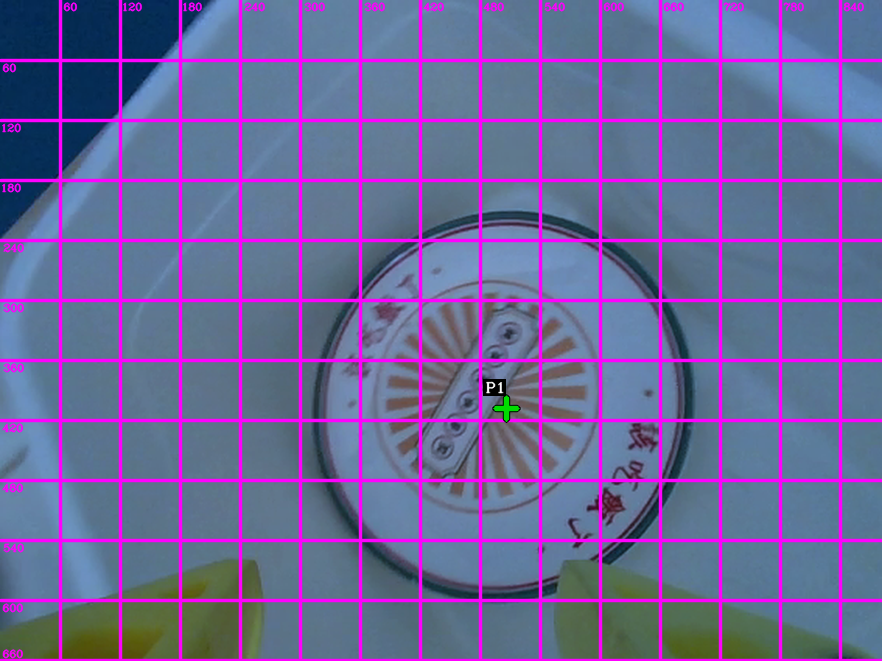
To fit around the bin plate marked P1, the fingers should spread 190 mm.
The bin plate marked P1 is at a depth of 307 mm.
